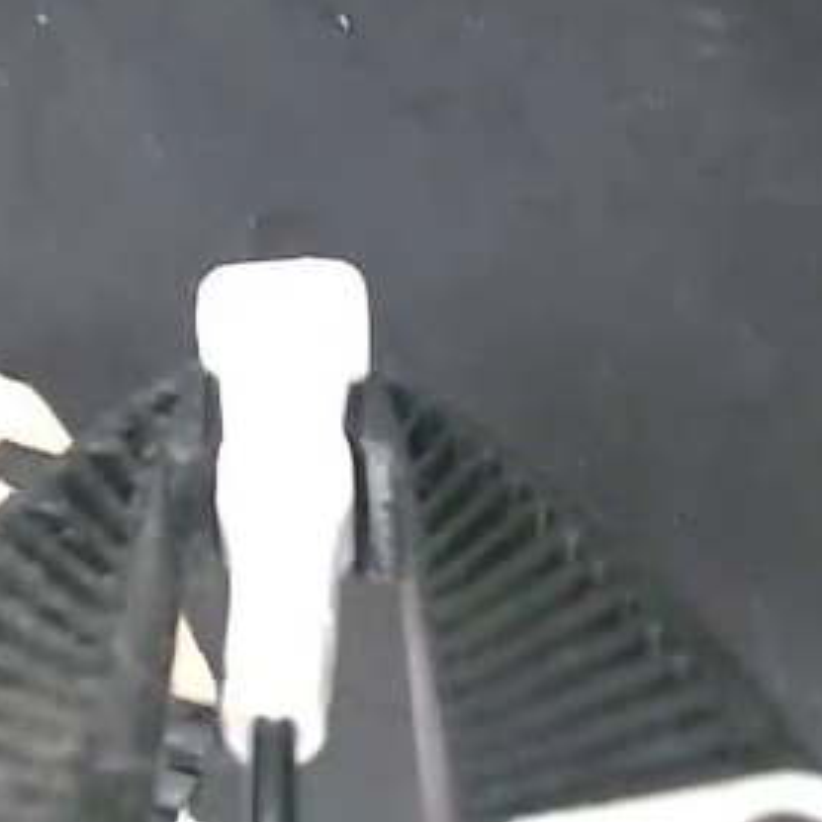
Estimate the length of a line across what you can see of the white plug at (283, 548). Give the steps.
Physical size ≈ 4.3 cm
Endpoints: (283, 262), (283, 719)
Size in the image = 719 - 262 = 457 px
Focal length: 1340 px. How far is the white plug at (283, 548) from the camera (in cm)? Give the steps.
Distance from the camera = focal length · physical size / size in the image = 1340 · 4.3 / 457 = 12.6 cm
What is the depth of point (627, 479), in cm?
23.1
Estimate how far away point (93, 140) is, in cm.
20.6
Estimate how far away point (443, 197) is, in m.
0.208
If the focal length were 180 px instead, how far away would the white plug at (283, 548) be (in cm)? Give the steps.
Distance from the camera = focal length · physical size / size in the image = 180 · 4.3 / 457 = 1.7 cm
